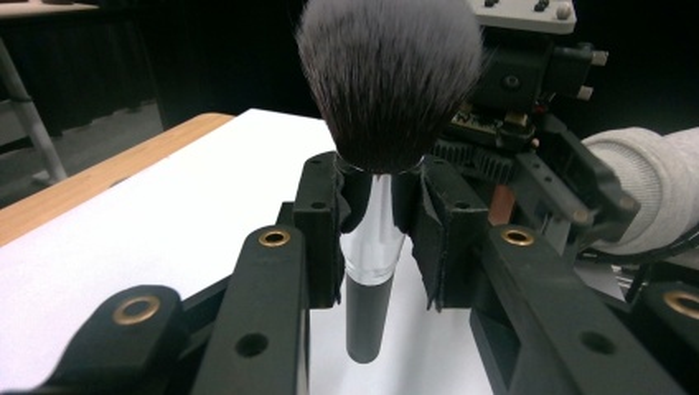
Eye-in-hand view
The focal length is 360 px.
**Question:** Estimate how far from the lens the spot at (528, 246) is. Reply in plain English.
**Answer:** Looks like 2.9 inches.

**Question:** Distance, the makeup brush at (389, 83) to the spot at (302, 208)? Reply in plain English.
**Answer:** That's roughly 1.3 inches.

**Question:** Please estimate how far the spot at (437, 193) lies from the spot at (178, 78). Reply in plain English.
**Answer:** Looks like 57.7 inches.

**Question:** From the camera, how far is the spot at (437, 193)? Reply in plain English.
**Answer:** Its depth is about 3.4 inches.

**Question:** At what distance from the camera does the makeup brush at (389, 83) appear? Reply in plain English.
**Answer:** Close to 2.9 inches.

**Question:** The spot at (178, 78) — depth? Reply in plain English.
**Answer:** Maybe 52.0 inches.

**Question:** i need the depth for the spot at (104, 71)
Reply in plain English.
**Answer:** Estimated at 83.5 inches.

**Question:** Which is the more faraway one, the spot at (302, 208) or the spot at (55, 132)? Reply in plain English.
**Answer:** The spot at (55, 132) is farther.

